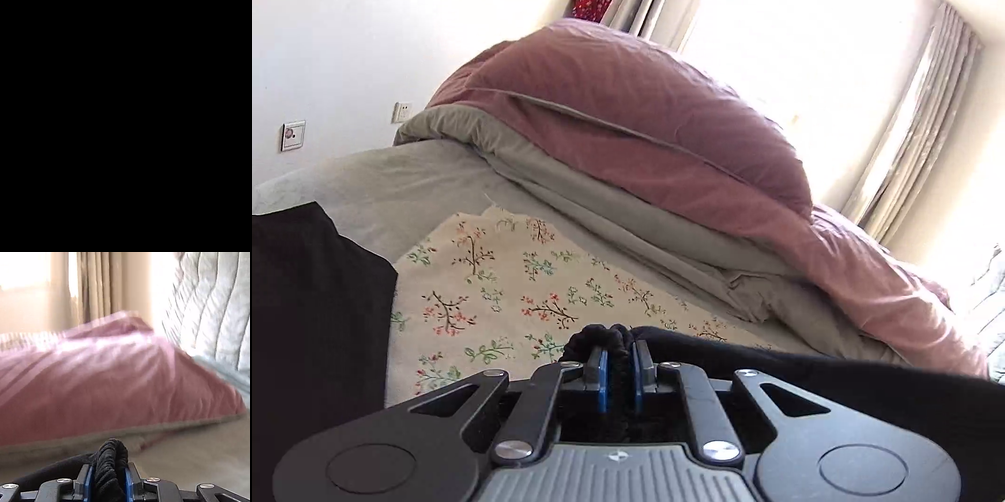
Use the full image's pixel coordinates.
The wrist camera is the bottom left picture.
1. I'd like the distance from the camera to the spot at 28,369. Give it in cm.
49.2 cm.
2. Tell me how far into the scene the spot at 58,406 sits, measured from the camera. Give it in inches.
17.6 in.
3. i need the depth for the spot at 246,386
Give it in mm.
788 mm.
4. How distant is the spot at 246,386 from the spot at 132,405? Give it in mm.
499 mm.
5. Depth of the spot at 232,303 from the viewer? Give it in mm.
900 mm.
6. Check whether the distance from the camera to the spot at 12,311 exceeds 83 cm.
Yes.
